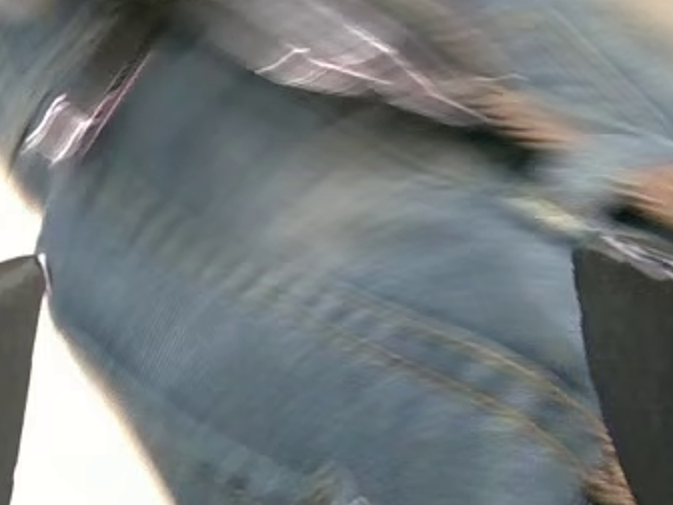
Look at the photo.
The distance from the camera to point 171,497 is 18 cm.
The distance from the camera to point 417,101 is 18 cm.
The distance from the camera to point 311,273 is 17 cm.
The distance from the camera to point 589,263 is 10 cm.
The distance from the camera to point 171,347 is 17 cm.
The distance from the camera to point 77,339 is 18 cm.
